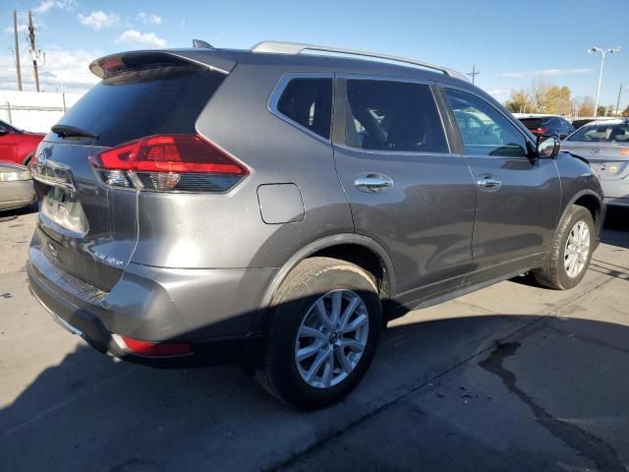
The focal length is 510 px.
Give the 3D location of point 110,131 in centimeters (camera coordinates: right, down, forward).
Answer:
(-98, -50, 246)

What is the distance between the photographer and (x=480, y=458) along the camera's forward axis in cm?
241

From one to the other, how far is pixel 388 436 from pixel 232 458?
78 cm

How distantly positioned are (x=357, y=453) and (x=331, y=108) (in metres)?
1.76

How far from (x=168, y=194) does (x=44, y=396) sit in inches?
63.1

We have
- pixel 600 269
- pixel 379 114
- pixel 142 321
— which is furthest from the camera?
pixel 600 269

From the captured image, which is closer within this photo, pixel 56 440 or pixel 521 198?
pixel 56 440

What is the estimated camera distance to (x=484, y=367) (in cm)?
328

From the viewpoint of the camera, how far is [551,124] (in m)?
19.3

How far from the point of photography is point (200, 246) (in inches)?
86.3

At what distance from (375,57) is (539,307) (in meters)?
2.55

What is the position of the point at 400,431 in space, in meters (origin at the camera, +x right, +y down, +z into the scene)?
(0.44, 0.99, 2.61)

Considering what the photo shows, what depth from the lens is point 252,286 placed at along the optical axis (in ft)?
7.66

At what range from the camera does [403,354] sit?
3.42 m

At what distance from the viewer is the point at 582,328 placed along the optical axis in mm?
3895

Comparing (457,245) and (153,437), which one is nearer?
(153,437)

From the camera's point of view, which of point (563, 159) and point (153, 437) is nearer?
point (153, 437)

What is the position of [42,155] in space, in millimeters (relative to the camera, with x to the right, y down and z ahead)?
(-1533, -452, 2887)

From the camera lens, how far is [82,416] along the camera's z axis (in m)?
2.73

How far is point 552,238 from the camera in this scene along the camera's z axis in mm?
4293

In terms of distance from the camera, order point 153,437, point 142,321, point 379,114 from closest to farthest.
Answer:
1. point 142,321
2. point 153,437
3. point 379,114

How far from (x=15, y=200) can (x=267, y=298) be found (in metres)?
6.33

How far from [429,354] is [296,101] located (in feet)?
6.24
